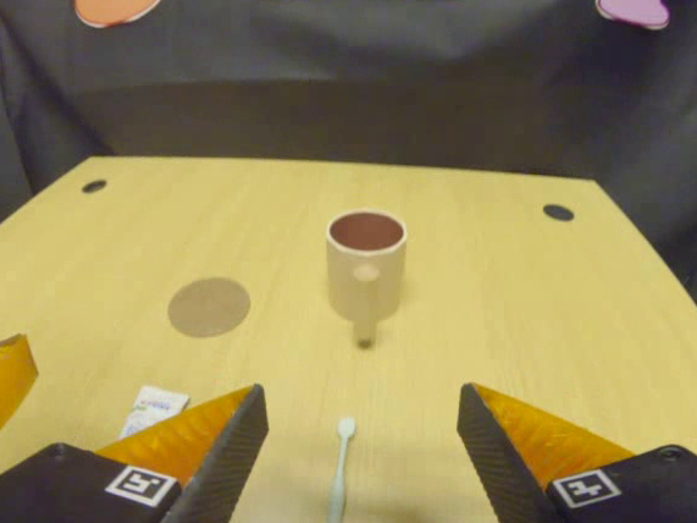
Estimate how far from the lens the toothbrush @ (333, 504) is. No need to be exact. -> 0.24 metres.
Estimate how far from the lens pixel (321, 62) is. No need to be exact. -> 0.58 metres.
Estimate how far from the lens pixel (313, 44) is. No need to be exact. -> 0.56 metres.
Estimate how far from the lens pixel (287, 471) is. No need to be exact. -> 0.26 metres.
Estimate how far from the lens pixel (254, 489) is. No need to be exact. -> 0.25 metres.
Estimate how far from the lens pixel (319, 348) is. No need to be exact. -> 0.37 metres.
